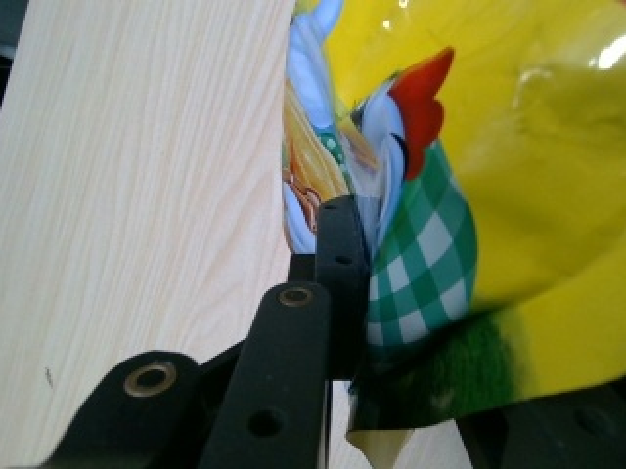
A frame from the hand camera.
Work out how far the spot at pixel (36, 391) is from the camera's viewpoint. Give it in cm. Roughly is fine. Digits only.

32

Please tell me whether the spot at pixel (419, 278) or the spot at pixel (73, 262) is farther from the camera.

spot at pixel (73, 262)

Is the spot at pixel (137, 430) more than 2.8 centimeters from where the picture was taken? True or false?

True.

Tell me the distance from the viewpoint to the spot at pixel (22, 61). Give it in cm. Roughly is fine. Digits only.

40

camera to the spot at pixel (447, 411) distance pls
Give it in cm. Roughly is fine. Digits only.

7

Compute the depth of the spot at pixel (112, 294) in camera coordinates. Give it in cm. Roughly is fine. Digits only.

27

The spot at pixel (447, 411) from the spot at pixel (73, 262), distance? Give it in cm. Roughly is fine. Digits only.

31

